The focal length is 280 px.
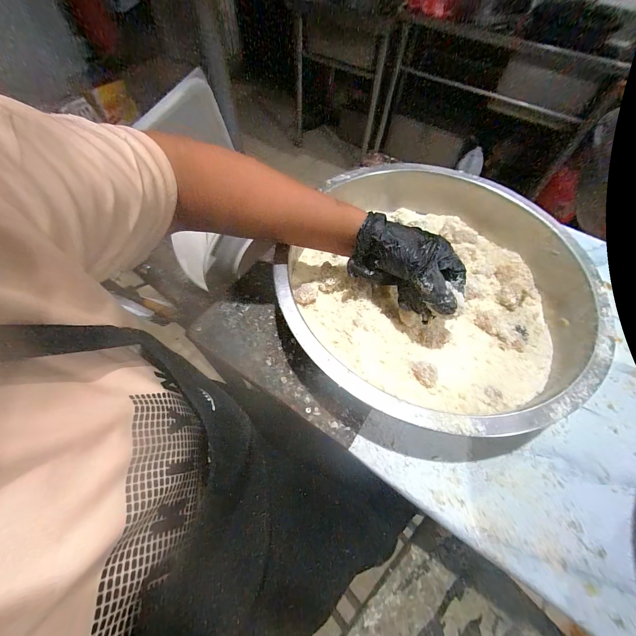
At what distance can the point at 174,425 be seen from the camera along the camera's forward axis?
18.5 centimetres

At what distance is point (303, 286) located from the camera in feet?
1.13

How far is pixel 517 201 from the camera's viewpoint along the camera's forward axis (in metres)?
0.40

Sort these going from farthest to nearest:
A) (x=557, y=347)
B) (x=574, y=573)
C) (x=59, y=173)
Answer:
(x=557, y=347), (x=574, y=573), (x=59, y=173)

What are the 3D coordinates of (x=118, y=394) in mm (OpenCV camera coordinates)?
(-118, 45, 166)

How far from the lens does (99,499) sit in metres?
0.14

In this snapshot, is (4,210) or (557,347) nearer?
(4,210)

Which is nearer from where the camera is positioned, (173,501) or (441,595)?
(173,501)

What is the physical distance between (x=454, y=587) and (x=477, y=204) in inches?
21.01

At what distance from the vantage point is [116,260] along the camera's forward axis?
0.703ft

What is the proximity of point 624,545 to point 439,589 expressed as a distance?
211mm

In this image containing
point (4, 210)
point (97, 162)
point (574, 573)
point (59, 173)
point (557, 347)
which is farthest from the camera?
point (557, 347)

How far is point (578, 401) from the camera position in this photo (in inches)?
10.13

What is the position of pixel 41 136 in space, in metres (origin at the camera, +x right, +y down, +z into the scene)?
(-0.156, -0.103, 0.158)

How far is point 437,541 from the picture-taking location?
0.38m

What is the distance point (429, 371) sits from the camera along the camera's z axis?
28.9cm

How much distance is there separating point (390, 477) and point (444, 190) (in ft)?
1.35

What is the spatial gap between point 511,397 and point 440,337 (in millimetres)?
95

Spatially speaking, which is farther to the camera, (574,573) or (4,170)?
(574,573)

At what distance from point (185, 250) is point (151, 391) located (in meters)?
0.35

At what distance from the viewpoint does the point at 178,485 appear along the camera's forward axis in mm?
175

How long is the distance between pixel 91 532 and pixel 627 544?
17.55 inches

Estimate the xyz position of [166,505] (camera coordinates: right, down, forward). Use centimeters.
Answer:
(-9.1, 11.2, 16.8)
